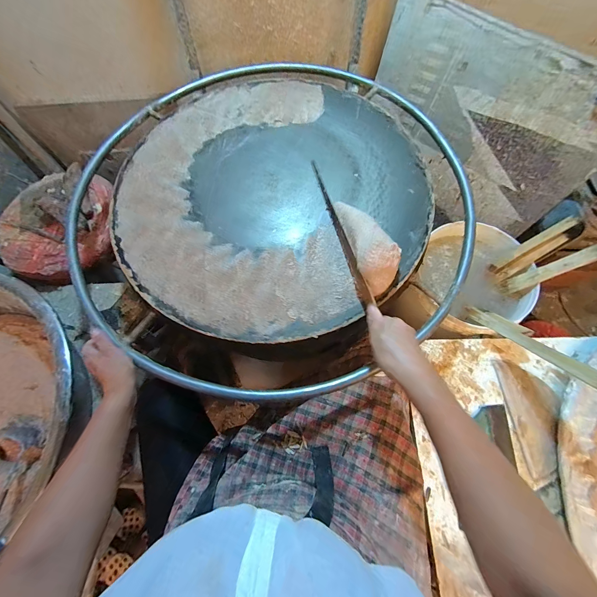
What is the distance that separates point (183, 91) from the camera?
72.2 centimetres

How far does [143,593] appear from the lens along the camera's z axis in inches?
8.54

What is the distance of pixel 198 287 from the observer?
1.621 feet

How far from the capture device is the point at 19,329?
2.065 ft

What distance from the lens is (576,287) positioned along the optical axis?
135.9 centimetres

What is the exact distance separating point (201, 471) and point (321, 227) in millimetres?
504

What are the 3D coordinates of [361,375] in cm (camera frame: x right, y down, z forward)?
(10.3, 12.6, 46.9)

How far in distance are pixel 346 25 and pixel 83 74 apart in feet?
2.61

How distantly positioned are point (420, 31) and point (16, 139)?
1238mm

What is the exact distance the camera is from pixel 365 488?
1.504ft

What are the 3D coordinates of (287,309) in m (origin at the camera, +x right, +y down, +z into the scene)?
(-0.019, 0.019, 0.477)

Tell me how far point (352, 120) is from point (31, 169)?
1124 mm

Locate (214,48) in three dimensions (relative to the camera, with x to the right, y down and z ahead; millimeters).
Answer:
(-236, -696, 774)

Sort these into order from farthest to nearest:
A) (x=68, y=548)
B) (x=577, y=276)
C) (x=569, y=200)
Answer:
(x=577, y=276) → (x=569, y=200) → (x=68, y=548)

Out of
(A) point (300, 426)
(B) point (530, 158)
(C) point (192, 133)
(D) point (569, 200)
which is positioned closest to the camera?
(A) point (300, 426)

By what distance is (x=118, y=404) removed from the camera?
419 millimetres

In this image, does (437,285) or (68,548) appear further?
(437,285)

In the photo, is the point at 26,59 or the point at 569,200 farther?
the point at 569,200

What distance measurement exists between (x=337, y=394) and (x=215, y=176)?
497mm

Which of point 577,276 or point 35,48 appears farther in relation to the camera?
point 577,276

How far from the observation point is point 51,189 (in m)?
0.75

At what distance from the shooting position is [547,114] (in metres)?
0.65

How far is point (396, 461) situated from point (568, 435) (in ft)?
1.17
